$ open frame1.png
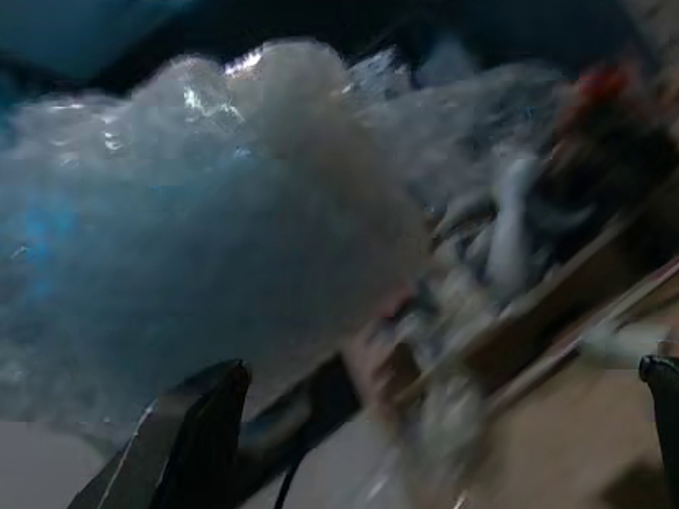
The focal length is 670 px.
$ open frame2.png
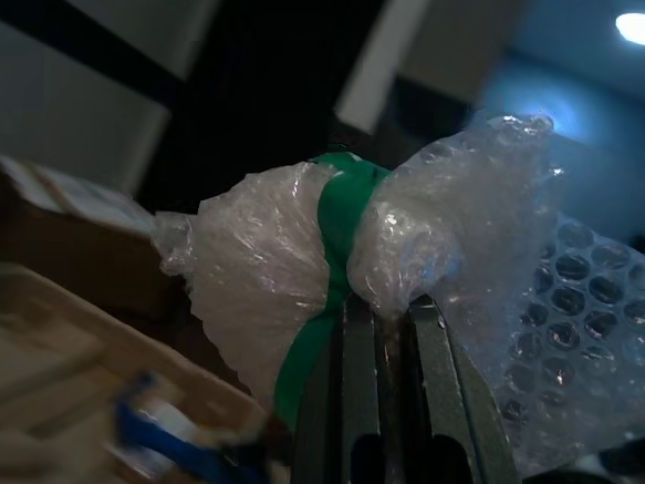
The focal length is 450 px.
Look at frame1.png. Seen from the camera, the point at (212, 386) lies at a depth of 3.7 inches.
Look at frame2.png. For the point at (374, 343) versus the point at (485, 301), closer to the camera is the point at (374, 343).
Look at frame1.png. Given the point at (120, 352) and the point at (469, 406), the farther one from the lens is the point at (469, 406).
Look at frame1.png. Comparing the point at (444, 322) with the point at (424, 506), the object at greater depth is the point at (444, 322).
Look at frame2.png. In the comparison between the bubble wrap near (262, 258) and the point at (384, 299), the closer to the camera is the point at (384, 299).
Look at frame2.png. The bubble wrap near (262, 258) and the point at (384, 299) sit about 1.8 inches from each other.
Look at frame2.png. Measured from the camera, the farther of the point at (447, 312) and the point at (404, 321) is the point at (447, 312).
